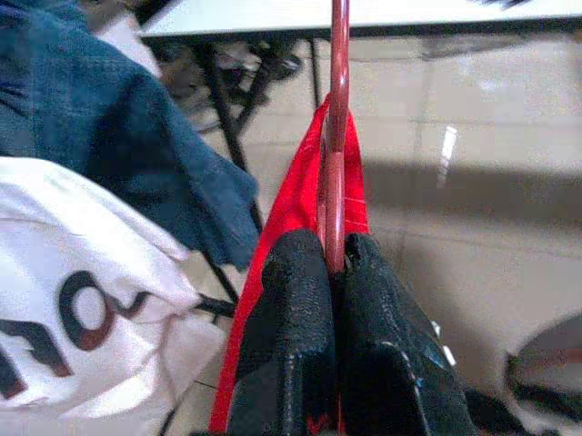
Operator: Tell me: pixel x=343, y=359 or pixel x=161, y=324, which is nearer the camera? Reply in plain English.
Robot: It looks like pixel x=343, y=359 is nearer.
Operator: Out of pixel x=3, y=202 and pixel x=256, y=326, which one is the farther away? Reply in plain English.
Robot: Pixel x=3, y=202, I'd say.
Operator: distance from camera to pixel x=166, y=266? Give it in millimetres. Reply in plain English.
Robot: That's 417mm.
